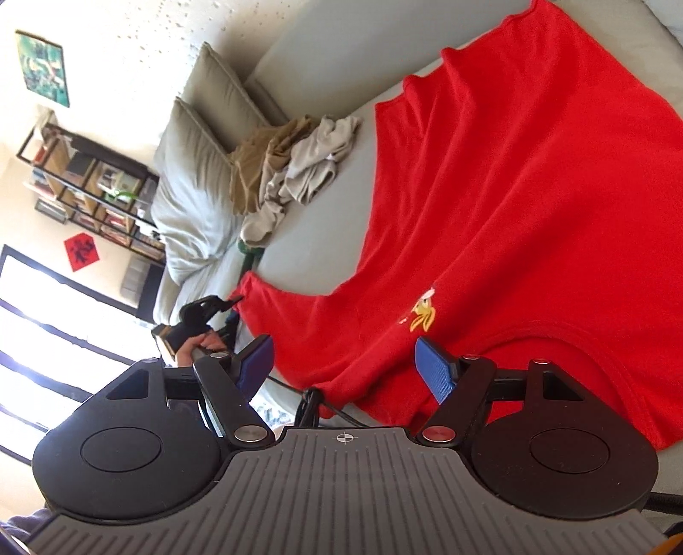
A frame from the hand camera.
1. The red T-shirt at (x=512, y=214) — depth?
roughly 0.234 m
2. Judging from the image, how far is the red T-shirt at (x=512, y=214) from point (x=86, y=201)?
roughly 2.337 m
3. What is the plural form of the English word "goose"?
The plural form of "goose" is "geese".
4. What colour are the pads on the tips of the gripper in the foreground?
Blue
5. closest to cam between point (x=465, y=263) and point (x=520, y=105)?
point (x=465, y=263)
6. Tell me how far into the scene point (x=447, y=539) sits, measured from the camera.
roughly 0.032 m
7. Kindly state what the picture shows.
The picture shows a red garment laid out on a light grey sofa, viewed from behind a black and grey gripper.
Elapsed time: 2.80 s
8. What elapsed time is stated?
The stated elapsed time is 2.80 s.
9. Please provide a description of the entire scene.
A red garment with a small yellow and white design is spread across a light grey sofa, with a black and grey gripper in the foreground. At the left, a hand is beside a second dark device at the end of one sleeve, and brown and beige fabrics lie near the cushions. A wall shelf, a colourful picture and a bright window are visible in the background.
